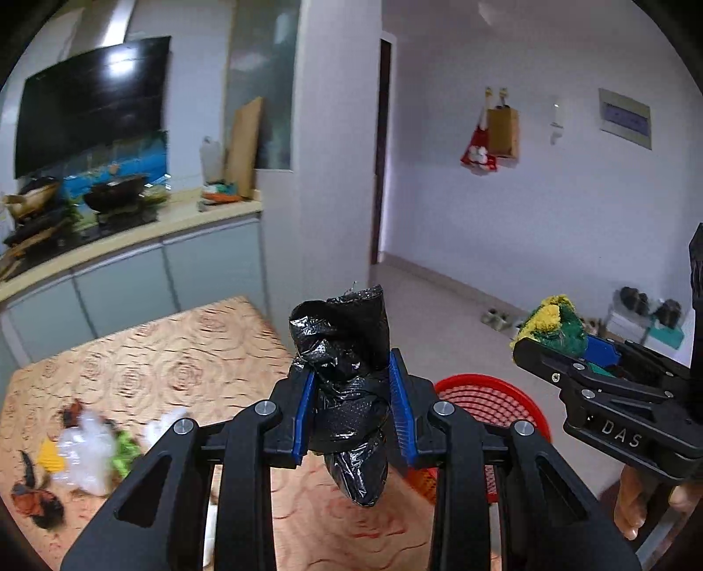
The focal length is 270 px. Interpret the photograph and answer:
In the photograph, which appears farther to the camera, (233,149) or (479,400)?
(233,149)

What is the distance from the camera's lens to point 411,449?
6.2cm

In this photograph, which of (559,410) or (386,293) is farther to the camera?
(386,293)

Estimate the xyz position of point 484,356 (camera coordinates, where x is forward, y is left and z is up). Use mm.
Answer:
(1353, -744, -360)

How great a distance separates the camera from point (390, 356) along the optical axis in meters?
0.113

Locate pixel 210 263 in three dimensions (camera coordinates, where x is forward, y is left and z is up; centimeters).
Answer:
(87.7, 50.4, 10.1)

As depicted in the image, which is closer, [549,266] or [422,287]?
[549,266]

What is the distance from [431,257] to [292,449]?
7.109 ft

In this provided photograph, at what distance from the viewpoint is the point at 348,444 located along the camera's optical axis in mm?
94

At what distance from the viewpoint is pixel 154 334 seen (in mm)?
394

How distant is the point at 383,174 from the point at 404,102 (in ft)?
2.160

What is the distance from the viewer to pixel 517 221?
147.2cm

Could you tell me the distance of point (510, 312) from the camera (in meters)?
1.667

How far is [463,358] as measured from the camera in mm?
1347

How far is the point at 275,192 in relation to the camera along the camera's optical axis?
81.9 centimetres

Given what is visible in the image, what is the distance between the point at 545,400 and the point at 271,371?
1.350m

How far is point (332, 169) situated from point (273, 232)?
0.303m

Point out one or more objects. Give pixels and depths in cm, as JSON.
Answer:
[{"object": "rose-patterned cloth", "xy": [185, 352], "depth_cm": 36.9}, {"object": "crumpled black plastic bag", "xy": [347, 374], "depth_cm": 10.6}]
